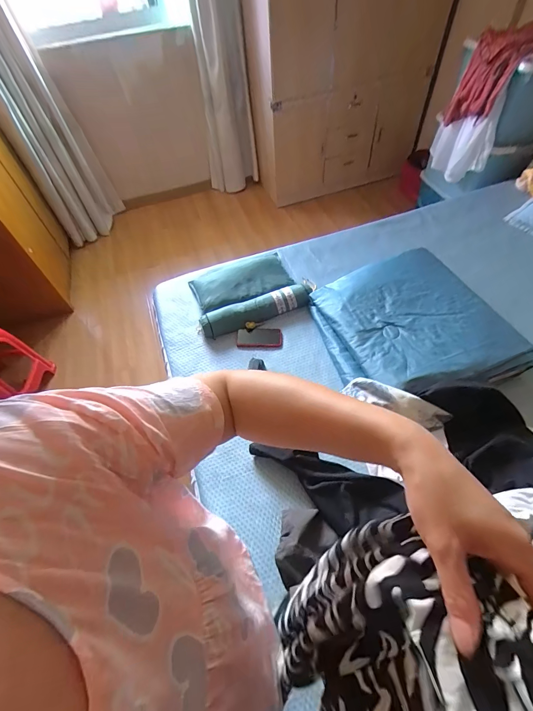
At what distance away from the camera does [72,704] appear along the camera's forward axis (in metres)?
0.172

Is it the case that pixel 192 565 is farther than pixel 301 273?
No

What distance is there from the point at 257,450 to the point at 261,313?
52.8 centimetres

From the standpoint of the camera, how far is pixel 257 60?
6.603 ft

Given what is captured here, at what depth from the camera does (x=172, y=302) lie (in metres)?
1.356

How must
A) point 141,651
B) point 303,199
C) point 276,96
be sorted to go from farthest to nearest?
1. point 303,199
2. point 276,96
3. point 141,651

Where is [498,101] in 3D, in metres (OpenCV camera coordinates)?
(1.006, -1.098, 1.417)

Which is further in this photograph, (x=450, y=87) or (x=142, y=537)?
(x=450, y=87)

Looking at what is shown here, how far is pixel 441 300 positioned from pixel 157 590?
3.795 ft

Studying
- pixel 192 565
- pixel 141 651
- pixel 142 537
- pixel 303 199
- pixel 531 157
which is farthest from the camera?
pixel 303 199

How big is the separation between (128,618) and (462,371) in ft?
3.331

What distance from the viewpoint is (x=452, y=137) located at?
5.293ft

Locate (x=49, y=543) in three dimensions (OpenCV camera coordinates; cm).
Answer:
(-13.1, 11.4, 19.8)

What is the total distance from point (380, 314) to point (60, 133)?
2.255 meters

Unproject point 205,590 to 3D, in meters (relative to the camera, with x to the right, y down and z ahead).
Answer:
(-0.051, 0.197, 0.276)

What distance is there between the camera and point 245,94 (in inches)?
83.47

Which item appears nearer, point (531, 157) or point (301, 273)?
point (301, 273)

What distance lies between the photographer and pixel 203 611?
0.870 ft

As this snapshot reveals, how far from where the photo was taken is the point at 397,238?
1.441 m

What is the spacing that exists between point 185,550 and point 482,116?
6.560 feet

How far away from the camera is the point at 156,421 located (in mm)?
280

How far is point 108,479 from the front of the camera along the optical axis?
0.779 ft

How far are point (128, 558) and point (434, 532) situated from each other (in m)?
0.213
